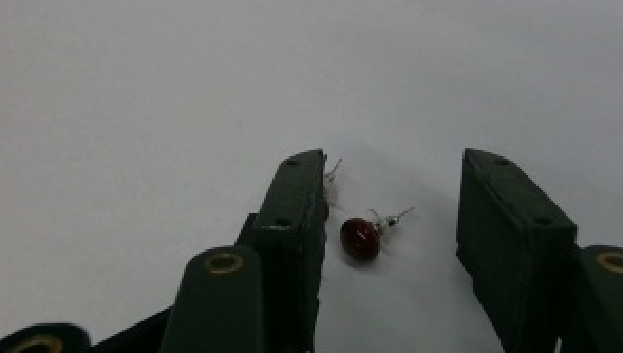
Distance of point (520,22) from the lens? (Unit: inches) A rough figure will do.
5

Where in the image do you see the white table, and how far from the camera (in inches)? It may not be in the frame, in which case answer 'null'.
(541,30), 5 inches

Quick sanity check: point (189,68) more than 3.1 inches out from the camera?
yep

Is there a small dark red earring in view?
yep

